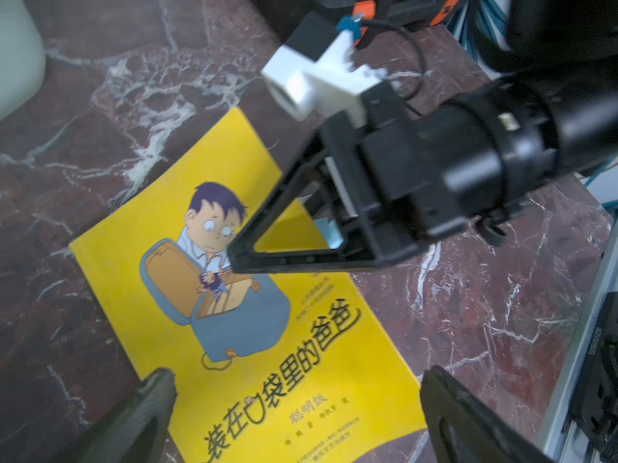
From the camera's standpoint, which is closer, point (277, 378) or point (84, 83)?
point (277, 378)

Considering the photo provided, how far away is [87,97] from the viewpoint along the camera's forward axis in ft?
0.706

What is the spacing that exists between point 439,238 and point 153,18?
34.7 cm

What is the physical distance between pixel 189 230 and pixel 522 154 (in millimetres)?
179

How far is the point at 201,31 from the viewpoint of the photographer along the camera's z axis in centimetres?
28.4

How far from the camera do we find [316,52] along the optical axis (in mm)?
150

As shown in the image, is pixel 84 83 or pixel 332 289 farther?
pixel 84 83

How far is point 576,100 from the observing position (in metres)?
0.111

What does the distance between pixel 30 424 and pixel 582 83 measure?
0.321 m

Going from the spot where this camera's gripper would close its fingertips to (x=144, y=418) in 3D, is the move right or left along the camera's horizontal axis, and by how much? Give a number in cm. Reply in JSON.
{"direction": "left", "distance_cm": 4.5}

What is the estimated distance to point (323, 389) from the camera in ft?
0.468

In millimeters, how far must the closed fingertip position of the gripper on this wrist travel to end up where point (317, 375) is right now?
55

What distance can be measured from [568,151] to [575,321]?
339 mm

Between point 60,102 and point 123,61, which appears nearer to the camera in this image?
point 60,102

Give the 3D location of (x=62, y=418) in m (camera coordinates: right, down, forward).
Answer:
(-0.147, 0.105, 0.149)

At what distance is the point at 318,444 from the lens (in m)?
0.142

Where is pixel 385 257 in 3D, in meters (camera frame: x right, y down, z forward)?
(0.030, 0.010, 0.106)

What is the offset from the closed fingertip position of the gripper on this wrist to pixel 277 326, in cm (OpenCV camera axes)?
(-1.4, 0.2, 5.5)

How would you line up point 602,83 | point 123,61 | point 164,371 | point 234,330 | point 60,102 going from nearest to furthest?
1. point 164,371
2. point 602,83
3. point 234,330
4. point 60,102
5. point 123,61

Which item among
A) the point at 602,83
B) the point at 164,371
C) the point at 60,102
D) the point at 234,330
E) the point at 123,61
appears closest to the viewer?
the point at 164,371

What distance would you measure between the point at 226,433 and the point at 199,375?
3.5cm

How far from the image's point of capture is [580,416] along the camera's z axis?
276mm

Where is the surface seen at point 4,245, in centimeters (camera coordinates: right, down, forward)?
(-20.4, 0.9, 16.4)

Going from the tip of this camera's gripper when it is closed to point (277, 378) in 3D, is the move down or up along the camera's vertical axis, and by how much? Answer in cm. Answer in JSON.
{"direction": "down", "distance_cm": 2.9}

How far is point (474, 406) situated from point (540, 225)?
0.415 m

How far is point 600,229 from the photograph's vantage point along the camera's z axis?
0.429 metres

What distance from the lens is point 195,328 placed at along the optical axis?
0.532ft
